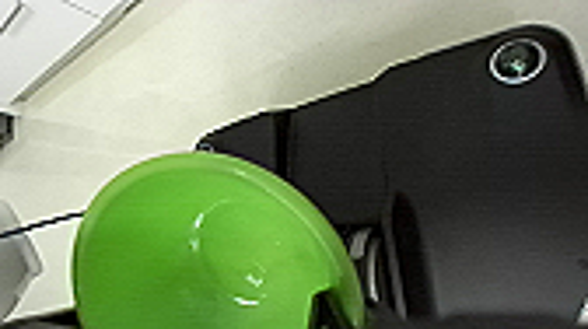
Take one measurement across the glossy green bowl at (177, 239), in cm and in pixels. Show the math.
Real size ≈ 11.8 cm
Edge pixels: (78, 239), (341, 239)
Size in the image = 341 - 78 = 263 px
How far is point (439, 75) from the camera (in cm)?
42.4
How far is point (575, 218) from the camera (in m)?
0.334
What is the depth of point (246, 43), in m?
0.908
